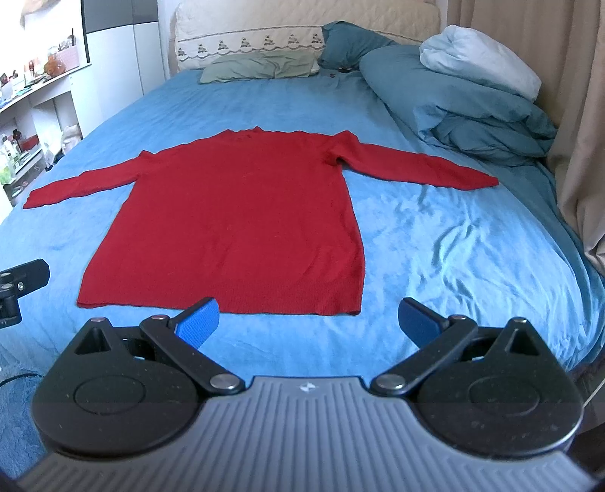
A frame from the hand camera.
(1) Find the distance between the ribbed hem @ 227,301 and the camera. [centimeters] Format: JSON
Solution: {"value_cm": 36}
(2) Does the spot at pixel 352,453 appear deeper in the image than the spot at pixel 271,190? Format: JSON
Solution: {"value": false}
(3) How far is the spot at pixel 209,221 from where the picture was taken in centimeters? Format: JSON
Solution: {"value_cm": 49}
